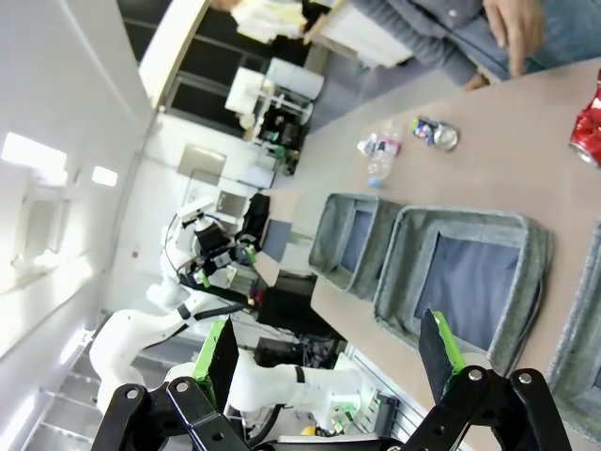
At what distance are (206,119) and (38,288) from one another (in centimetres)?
432.2

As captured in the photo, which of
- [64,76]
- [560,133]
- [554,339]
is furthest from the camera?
[64,76]

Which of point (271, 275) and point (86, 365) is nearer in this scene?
point (271, 275)

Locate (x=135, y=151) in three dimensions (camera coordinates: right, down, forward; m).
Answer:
(-2.719, -1.373, 5.225)

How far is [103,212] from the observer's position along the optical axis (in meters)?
4.307

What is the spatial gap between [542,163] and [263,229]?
2.181 meters

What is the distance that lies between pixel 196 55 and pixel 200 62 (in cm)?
14.2

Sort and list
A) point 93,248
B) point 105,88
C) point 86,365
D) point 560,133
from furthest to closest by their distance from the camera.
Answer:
1. point 93,248
2. point 86,365
3. point 105,88
4. point 560,133

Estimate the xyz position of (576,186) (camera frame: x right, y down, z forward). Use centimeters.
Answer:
(36.9, -6.4, 35.2)

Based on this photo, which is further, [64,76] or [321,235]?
[64,76]

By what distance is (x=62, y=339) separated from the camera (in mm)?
3384

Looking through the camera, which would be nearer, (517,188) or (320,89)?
(517,188)

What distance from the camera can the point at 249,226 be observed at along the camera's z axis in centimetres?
254.4

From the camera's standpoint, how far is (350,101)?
12.266ft

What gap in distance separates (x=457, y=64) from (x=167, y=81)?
562.9cm

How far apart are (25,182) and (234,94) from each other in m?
3.449

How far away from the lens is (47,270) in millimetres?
2728

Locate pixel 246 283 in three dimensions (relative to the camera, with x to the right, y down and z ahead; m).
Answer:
(-0.362, 0.338, 2.357)

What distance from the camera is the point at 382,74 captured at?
10.116 feet

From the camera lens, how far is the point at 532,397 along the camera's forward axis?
0.076 meters

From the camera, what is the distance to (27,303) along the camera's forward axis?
89.98 inches

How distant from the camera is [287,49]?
509.5cm

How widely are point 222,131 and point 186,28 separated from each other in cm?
202.0
